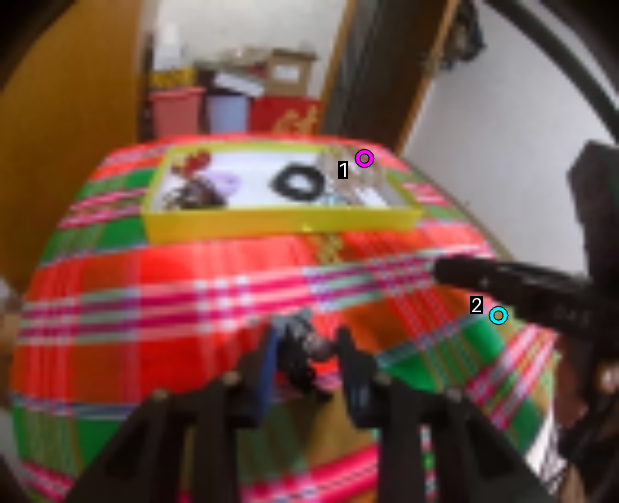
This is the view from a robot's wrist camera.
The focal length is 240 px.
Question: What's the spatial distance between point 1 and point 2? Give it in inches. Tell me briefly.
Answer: Around 9.8 inches.

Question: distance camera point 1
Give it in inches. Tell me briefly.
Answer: About 10.5 inches.

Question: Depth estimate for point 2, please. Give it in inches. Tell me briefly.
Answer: I'd say 8.1 inches.

